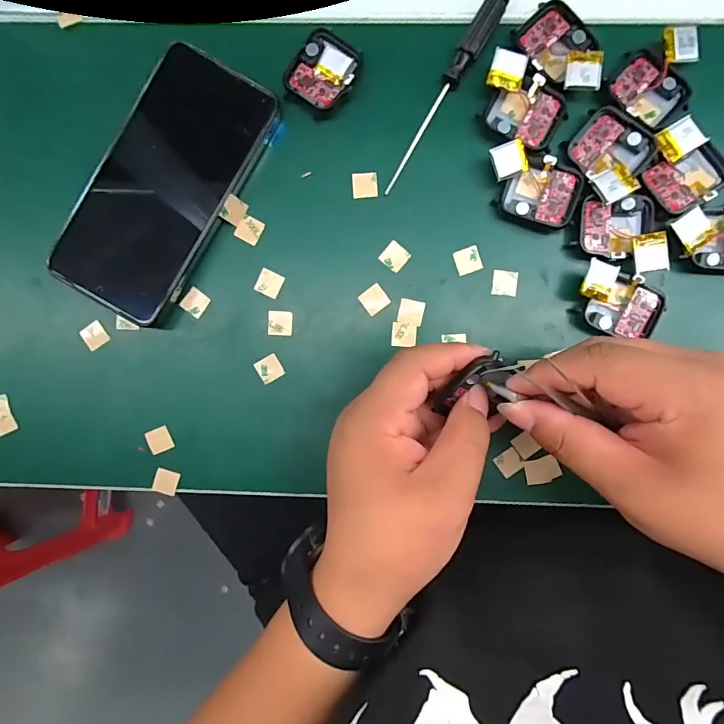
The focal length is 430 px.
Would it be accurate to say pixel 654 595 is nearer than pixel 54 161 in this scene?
Yes

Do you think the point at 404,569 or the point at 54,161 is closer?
the point at 404,569

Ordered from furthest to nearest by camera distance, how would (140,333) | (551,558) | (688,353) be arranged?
(140,333)
(551,558)
(688,353)

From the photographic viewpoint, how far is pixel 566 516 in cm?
26.5

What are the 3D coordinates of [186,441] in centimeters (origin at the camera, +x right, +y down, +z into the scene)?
(-11.5, 5.2, 27.8)

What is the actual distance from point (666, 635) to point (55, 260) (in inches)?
15.07

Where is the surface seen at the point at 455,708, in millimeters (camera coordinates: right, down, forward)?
(39, 143, 175)

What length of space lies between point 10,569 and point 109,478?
2.240 feet

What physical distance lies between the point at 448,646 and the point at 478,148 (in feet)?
0.91

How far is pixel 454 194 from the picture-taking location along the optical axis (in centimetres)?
26.5

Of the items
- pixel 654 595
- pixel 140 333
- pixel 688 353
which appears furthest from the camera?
pixel 140 333

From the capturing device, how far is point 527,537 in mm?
258

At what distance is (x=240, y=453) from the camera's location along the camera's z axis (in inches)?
10.92

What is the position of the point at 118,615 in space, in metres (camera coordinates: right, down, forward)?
(-0.858, 0.892, 1.496)

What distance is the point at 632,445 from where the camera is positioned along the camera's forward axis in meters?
0.19

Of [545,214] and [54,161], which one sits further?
[54,161]

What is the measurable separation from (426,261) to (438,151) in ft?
0.22

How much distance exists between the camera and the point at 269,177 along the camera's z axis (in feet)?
0.87

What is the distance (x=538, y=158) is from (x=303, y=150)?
0.468ft

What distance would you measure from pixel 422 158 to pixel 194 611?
6.438 feet

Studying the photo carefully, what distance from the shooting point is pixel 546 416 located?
20.4 cm

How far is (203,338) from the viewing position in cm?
27.5

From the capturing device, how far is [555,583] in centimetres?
23.2
